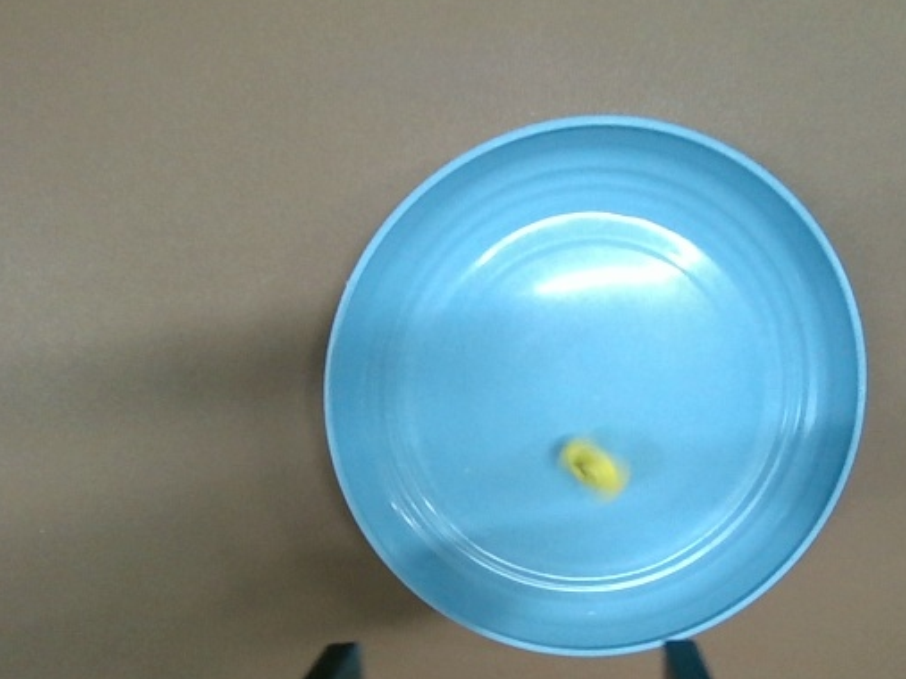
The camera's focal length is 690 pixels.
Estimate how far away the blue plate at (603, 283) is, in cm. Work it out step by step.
Real span ~ 19.6 cm
Opposite edges: (326, 385), (865, 385)
Apparent span = 865 - 326 = 539 px
Depth = focal length * real span / apparent span = 690 * 19.6 / 539 = 25.1 cm
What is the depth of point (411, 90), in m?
0.244
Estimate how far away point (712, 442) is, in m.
0.276
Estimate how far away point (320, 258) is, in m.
0.252
